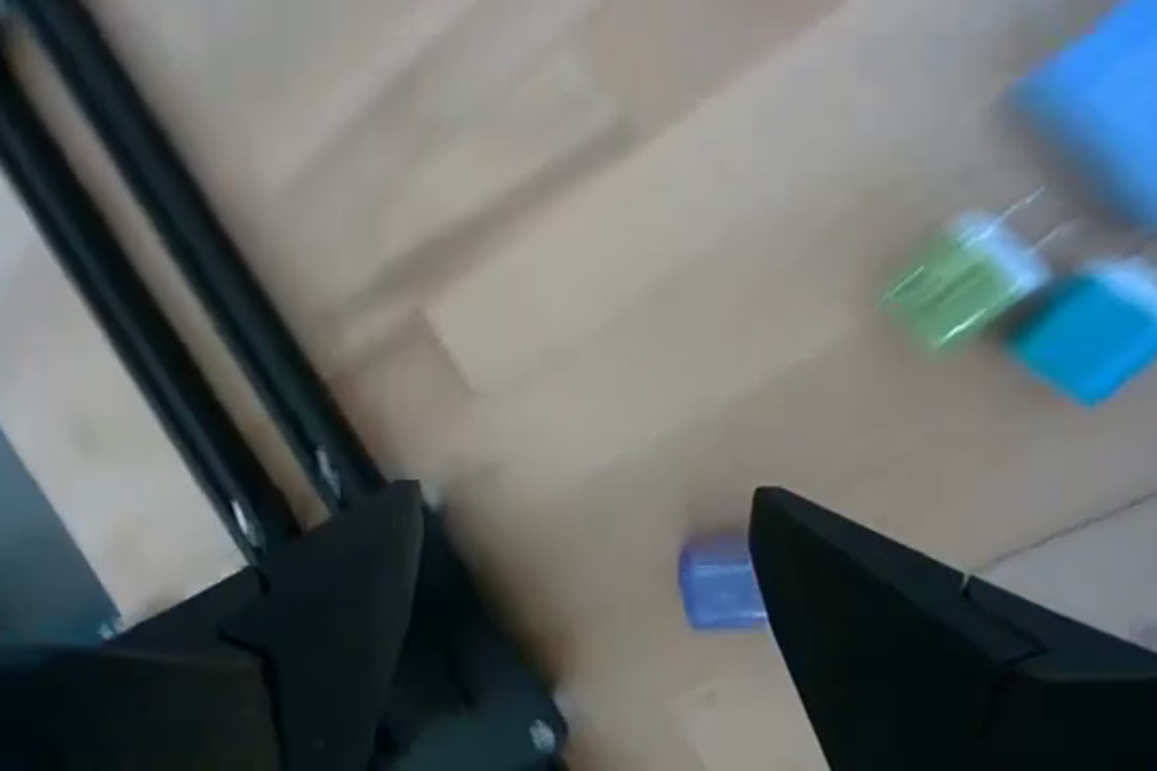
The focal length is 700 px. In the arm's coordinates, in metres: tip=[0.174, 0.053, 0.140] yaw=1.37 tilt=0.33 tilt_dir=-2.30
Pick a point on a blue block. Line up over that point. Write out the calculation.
Blue block: pixel (1119, 313)
Spot straight below the gripper: (668, 367)
Error right in the image ≈ 0.124 m
Error up in the image ≈ 0.025 m
Image right, in the arm's axes = (cos(yaw), sin(yaw)) = (cos(1.37), sin(1.37)) = (0.199, 0.980)
Image up, in the arm's axes = (-sin(yaw), cos(yaw)) = (-0.980, 0.199)
Move = error right × image right + error up × image up = 0.124 × (0.199, 0.980) + 0.025 × (-0.980, 0.199) = (0.000, 0.126) m
Goal = tip + move = (0.174, 0.053) + (0.000, 0.126) = (0.174, 0.179) m
Length of the move = √(0.000² + 0.126²) = 0.126 m
Lined up already (within 0.02 m)? 0.126 ≥ 0.02, so no
